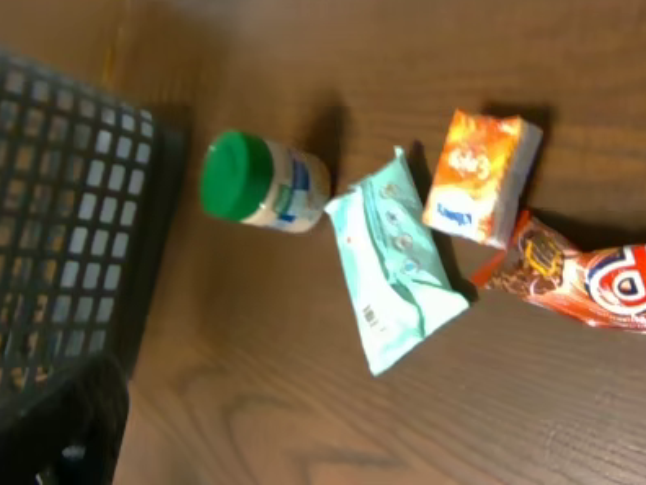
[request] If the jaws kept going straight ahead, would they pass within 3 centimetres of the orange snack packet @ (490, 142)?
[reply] No
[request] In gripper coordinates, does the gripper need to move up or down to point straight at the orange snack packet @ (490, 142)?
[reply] down
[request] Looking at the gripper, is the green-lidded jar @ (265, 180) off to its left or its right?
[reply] left
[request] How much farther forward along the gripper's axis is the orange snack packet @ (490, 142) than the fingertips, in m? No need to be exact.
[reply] 0.20
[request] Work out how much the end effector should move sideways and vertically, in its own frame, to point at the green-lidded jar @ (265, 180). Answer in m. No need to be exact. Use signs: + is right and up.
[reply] [-0.08, -0.08]
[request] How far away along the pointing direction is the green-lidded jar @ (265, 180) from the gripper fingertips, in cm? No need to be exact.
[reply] 27
